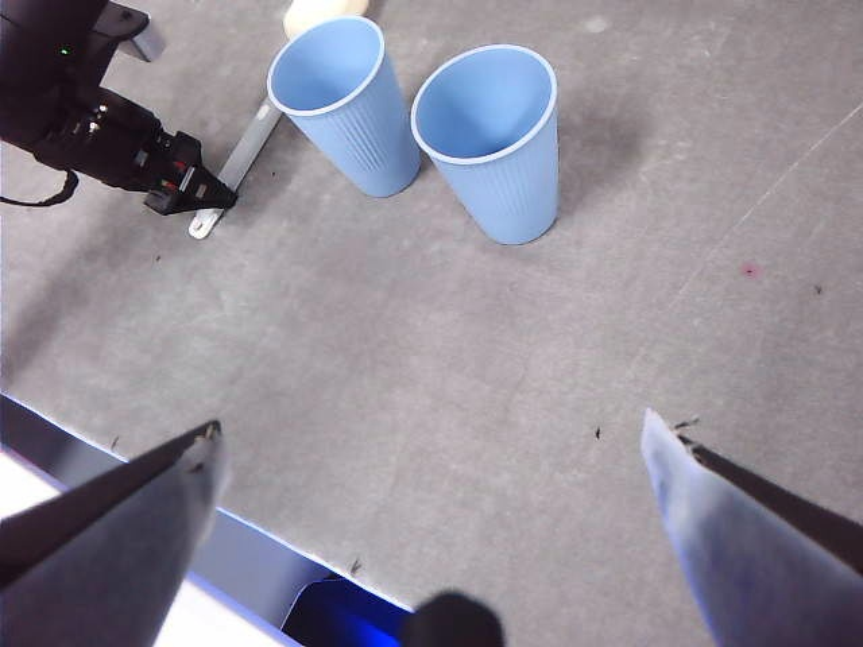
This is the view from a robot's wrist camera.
### narrower than 6.3 inches, the cup at 331,80? (Y/N)
Y.

### Please tell me the depth of the cup at 331,80 as seen from the camera. Use inches. Number only.
17.2

